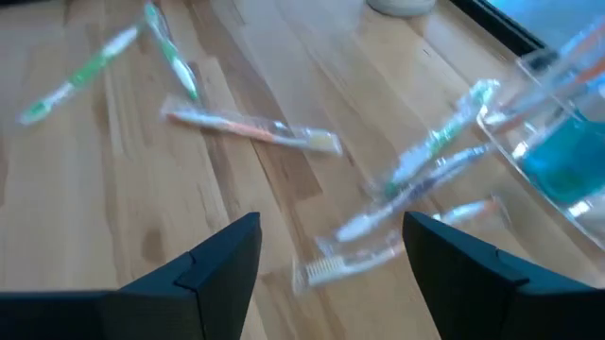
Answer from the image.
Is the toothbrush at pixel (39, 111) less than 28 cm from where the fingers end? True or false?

false

